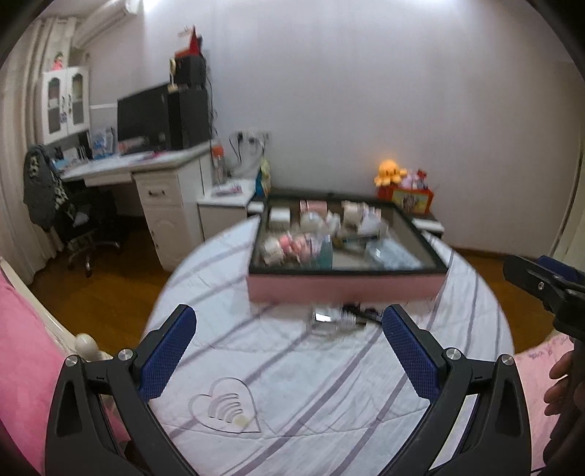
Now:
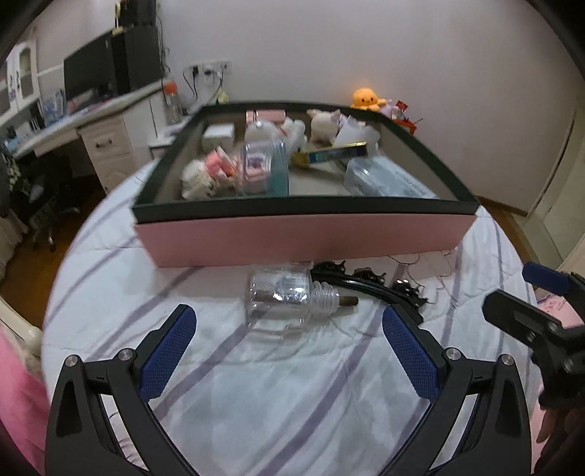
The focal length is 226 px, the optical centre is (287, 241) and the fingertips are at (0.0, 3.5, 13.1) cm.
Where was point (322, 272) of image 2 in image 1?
[348, 308]
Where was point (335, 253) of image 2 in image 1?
[356, 299]
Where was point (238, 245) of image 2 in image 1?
[304, 292]
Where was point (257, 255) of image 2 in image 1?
[313, 298]
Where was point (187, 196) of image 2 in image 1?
[267, 261]
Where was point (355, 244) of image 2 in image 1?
[368, 294]
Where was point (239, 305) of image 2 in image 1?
[302, 323]
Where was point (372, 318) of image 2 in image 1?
[374, 333]
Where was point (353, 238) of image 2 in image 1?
[367, 291]
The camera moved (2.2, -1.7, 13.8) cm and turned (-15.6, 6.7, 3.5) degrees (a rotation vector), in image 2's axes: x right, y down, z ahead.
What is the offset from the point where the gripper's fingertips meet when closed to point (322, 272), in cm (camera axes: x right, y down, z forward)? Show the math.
Same point in image 1: (348, 308)
Lens distortion: too large to triangulate
Estimated depth: about 15.6 cm
Right of the camera = (x - centre x) * depth / focal length = (322 - 287) * 15.6 / 226 = 2.4 cm
Down from the camera = (y - centre y) * depth / focal length = (272 - 241) * 15.6 / 226 = 2.1 cm
From the fingertips = (right, down, depth) - fingertips = (2.4, 2.1, 15.6) - (0.0, 3.5, 13.1) = (2.4, -1.4, 2.5) cm
Between the fingers? no
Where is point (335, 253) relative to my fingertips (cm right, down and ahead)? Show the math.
Same point in image 1: (356, 299)
Lens distortion: too large to triangulate
Estimated depth: about 16.8 cm
Right of the camera = (x - centre x) * depth / focal length = (335 - 287) * 16.8 / 226 = 3.6 cm
Down from the camera = (y - centre y) * depth / focal length = (253 - 241) * 16.8 / 226 = 0.9 cm
From the fingertips = (right, down, depth) - fingertips = (3.6, 0.9, 16.8) - (0.0, 3.5, 13.1) = (3.6, -2.6, 3.7) cm
Between the fingers? no
